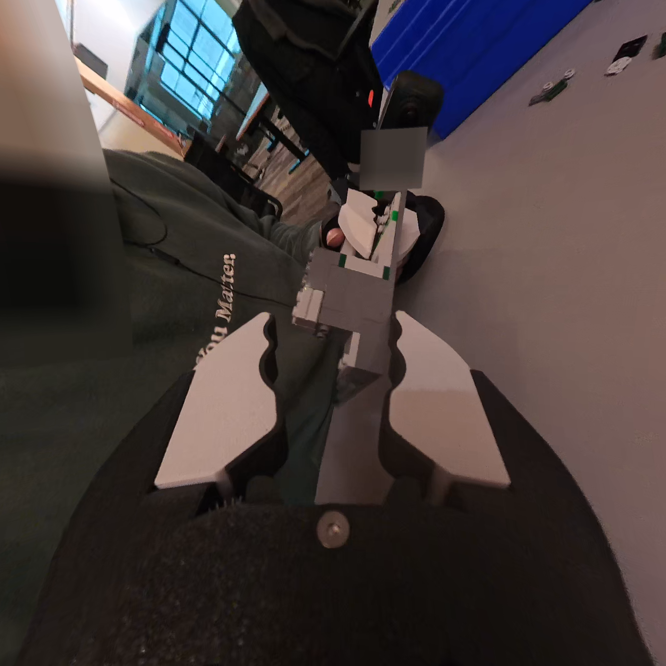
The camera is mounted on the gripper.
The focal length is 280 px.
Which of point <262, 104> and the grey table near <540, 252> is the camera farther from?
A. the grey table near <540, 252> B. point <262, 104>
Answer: B
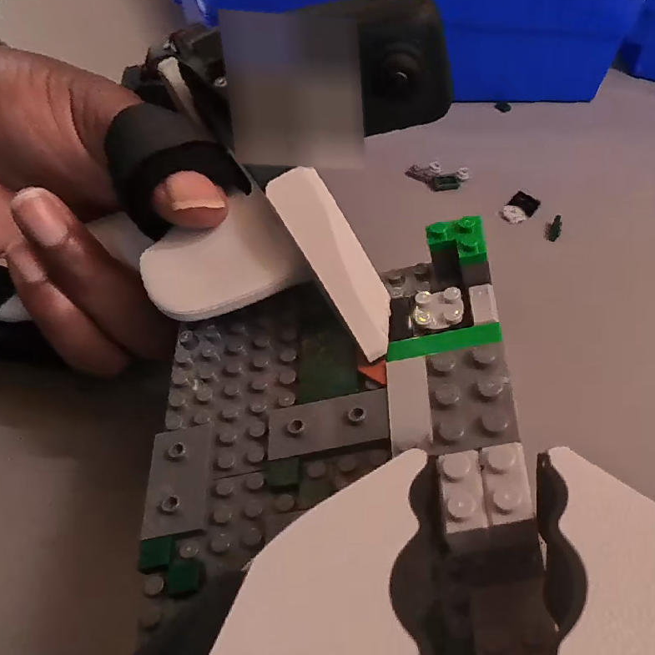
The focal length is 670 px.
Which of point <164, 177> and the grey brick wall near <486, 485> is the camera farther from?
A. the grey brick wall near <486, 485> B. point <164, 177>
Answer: B
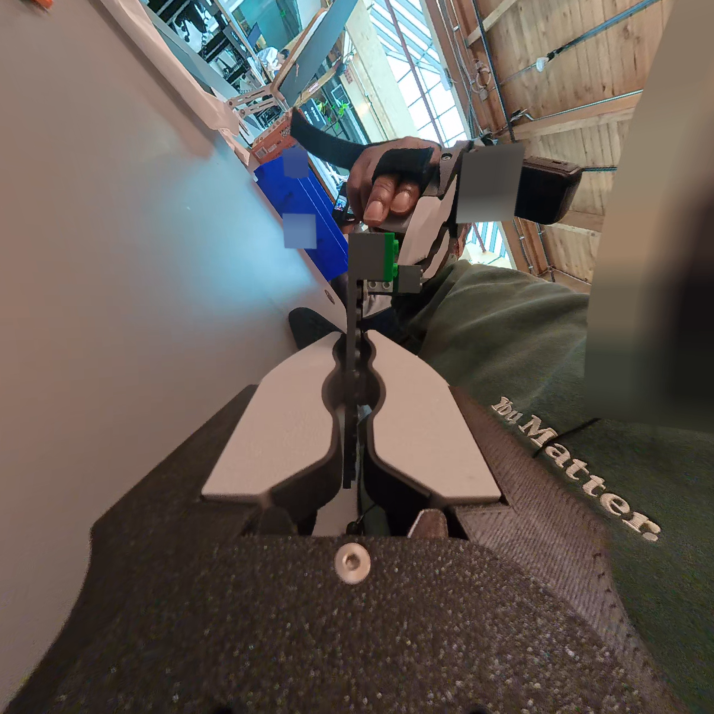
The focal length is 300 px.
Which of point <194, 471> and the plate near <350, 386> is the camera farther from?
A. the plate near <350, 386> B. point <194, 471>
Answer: A
